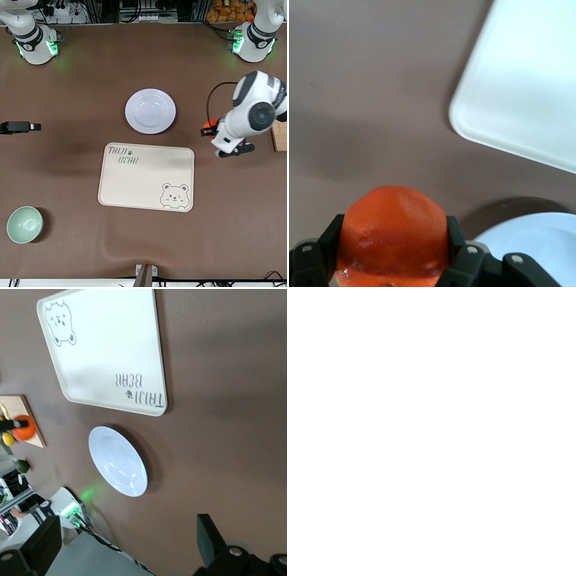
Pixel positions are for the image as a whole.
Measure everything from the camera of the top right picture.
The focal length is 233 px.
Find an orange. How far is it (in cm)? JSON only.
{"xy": [393, 230], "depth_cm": 11.8}
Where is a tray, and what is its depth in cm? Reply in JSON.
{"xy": [534, 90], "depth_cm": 24.4}
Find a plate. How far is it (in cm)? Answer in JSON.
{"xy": [543, 245], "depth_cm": 32.9}
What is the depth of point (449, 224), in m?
0.140
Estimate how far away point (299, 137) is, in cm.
27.1
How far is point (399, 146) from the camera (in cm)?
27.6
